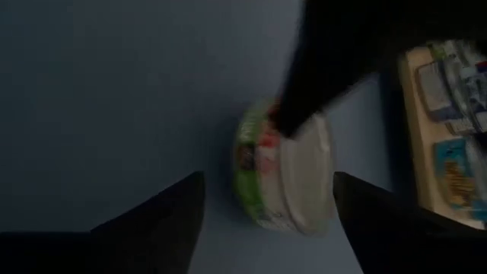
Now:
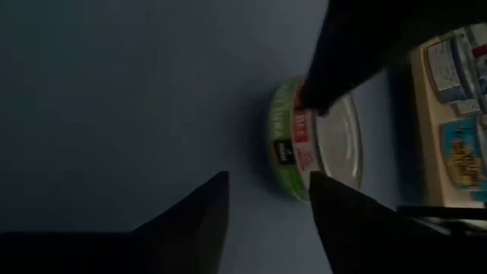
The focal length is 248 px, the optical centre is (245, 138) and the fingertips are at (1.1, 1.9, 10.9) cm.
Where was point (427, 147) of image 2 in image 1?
[419, 166]
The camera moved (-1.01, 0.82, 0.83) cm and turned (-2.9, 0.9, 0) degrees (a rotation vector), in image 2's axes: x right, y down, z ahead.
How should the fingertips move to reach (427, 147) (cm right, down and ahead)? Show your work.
In image 1: (419, 166)
Lens distortion: small
Corrected for the turn = (419, 166) rotated by (2.9, -0.9, 0) degrees = (413, 153)
Disparity in x = 413 − 427 = -14 px
Pixels from centre = 413 − 245 = 168 px
Depth = (focal length × move right − pixels from centre × move ahead) ÷ disparity = (248 × (-1.01) − 168 × 0.83) ÷ (-14) = (-250.48 − 139.44) ÷ (-14) = -389.92 ÷ (-14) = 27.9 cm
Right of the camera ≈ 20.7 cm
Down from the camera ≈ 0.9 cm
From the fingertips = (right, down, depth) − fingertips = (20.7, 0.9, 27.9) − (1.1, 1.9, 10.9) = (19.6, -1.0, 17.0) cm
Is that point where the fingertips would close? no
